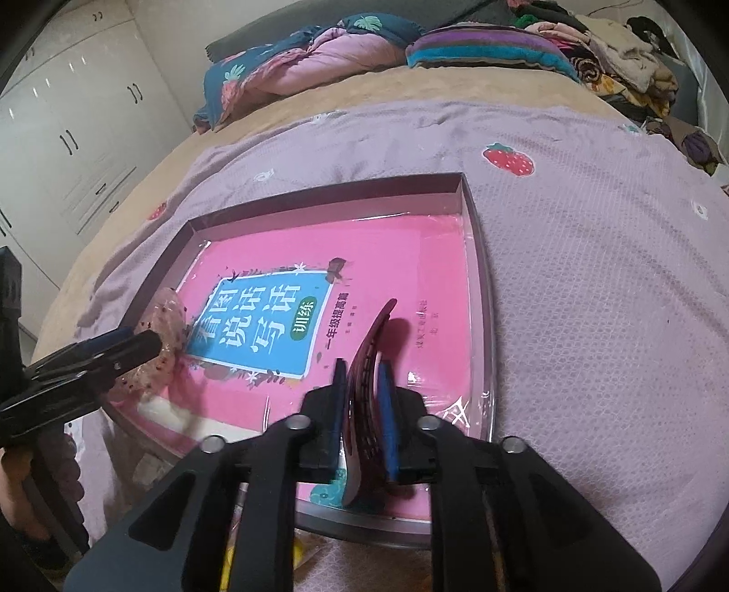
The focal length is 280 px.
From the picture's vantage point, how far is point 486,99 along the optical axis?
391mm

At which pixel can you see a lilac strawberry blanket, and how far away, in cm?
[592, 273], 14.0 cm

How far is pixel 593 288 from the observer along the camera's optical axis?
5.29 inches

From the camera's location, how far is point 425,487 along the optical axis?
0.107 m

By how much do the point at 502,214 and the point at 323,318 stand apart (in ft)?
0.519

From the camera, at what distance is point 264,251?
25.0cm

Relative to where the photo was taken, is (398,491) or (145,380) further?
(145,380)

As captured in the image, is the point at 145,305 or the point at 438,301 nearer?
the point at 438,301

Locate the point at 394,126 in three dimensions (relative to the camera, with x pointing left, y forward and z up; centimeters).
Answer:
(-4.6, 34.6, 24.8)

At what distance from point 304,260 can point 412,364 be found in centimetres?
12.6

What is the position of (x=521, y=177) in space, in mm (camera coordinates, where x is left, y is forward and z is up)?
(-149, 214, 114)

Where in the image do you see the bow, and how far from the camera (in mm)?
[159,318], 163 mm

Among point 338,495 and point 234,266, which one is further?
point 234,266

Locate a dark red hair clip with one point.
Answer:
(369,364)

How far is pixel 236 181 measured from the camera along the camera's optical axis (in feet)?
1.198

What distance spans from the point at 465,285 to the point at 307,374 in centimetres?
11.3

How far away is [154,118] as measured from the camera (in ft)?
5.212

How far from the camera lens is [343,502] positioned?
109mm

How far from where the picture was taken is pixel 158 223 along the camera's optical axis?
15.21 inches

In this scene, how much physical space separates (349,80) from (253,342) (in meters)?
1.049
